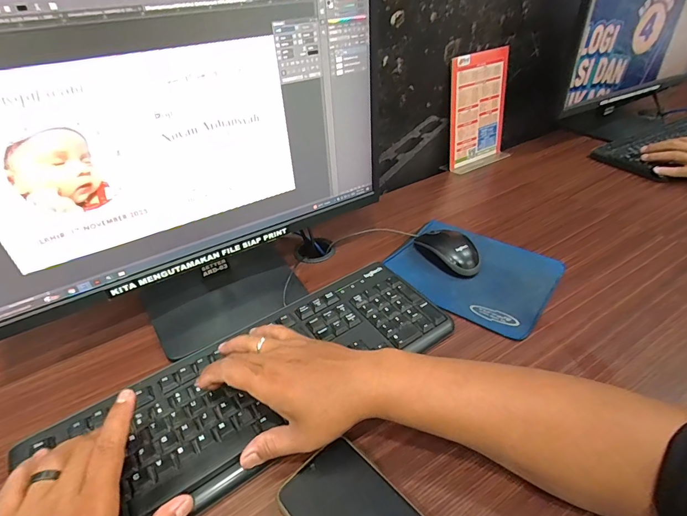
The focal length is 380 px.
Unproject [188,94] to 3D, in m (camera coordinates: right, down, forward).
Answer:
(-0.152, -0.160, 0.377)

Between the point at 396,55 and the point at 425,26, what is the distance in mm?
68

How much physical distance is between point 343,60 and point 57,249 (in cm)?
36.4

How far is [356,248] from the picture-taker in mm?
599

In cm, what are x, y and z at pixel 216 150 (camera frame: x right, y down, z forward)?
(-13.8, -11.7, 41.9)

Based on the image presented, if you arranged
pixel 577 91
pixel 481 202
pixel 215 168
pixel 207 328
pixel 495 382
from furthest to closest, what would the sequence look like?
pixel 577 91, pixel 481 202, pixel 207 328, pixel 215 168, pixel 495 382

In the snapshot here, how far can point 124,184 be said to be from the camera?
38.3 centimetres

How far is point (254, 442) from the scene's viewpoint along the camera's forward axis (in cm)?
33.3

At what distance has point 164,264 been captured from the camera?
0.449 meters

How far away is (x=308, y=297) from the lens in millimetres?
489

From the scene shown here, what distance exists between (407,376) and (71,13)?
0.397m

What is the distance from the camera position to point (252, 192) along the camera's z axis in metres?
0.460

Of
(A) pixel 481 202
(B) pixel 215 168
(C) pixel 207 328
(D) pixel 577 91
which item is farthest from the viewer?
(D) pixel 577 91

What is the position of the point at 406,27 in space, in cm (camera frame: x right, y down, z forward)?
(10.2, -36.9, 61.7)

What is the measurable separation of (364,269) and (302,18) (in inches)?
11.86

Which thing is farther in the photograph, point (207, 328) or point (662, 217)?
point (662, 217)

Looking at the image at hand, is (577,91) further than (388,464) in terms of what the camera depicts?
Yes

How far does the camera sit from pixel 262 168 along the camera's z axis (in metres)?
0.452

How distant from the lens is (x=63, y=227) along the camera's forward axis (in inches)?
14.69

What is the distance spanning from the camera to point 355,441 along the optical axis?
0.363m

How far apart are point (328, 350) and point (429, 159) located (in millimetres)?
585

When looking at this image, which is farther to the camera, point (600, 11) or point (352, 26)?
point (600, 11)

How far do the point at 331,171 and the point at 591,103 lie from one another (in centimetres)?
68.1
